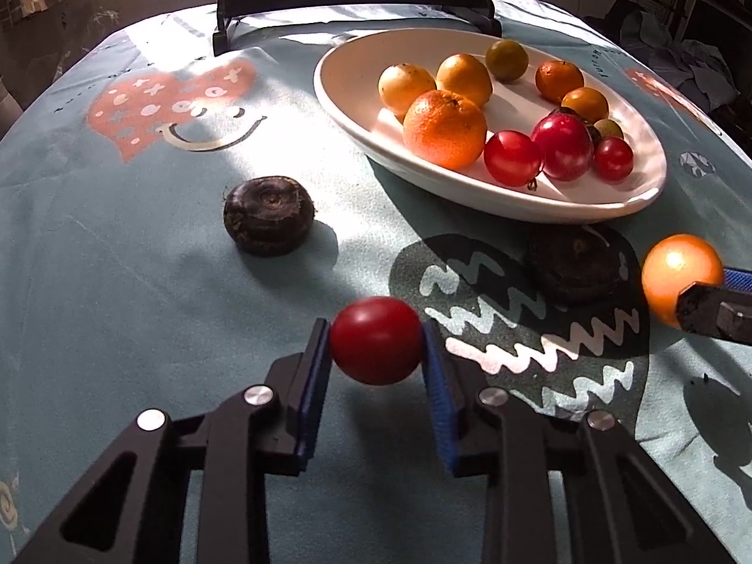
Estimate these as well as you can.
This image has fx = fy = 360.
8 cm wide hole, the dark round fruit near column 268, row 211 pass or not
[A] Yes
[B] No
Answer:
[A] Yes
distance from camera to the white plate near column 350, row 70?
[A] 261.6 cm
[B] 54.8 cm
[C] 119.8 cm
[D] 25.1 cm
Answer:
[D] 25.1 cm
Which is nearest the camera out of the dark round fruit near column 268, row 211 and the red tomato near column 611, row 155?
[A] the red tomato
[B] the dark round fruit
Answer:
[B] the dark round fruit
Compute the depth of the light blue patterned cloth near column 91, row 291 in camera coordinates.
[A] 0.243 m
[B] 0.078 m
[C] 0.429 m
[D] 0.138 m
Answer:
[D] 0.138 m
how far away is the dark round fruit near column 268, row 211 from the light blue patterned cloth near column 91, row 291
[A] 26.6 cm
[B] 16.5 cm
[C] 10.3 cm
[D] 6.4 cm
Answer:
[C] 10.3 cm
